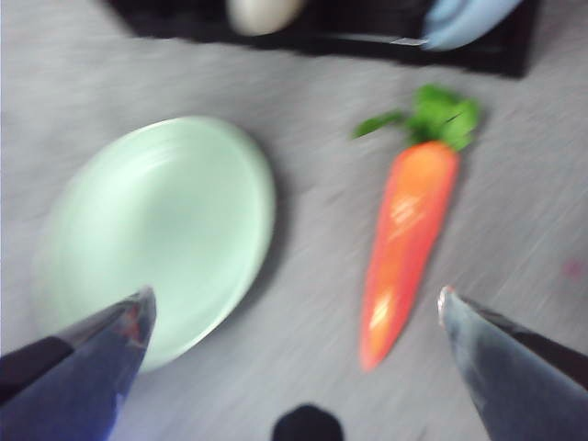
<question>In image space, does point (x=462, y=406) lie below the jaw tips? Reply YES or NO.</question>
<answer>YES</answer>
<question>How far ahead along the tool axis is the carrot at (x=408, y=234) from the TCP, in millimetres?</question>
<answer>121 millimetres</answer>
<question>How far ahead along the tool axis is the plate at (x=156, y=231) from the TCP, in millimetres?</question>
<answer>208 millimetres</answer>
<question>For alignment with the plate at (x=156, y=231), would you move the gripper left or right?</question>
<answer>left</answer>
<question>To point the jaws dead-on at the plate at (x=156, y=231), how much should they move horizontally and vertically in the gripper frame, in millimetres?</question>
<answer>left by 122 millimetres, down by 64 millimetres</answer>
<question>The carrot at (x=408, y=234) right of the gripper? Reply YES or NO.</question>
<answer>YES</answer>
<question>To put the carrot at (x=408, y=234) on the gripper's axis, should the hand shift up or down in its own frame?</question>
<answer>down</answer>
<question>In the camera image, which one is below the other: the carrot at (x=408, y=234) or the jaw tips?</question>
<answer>the jaw tips</answer>
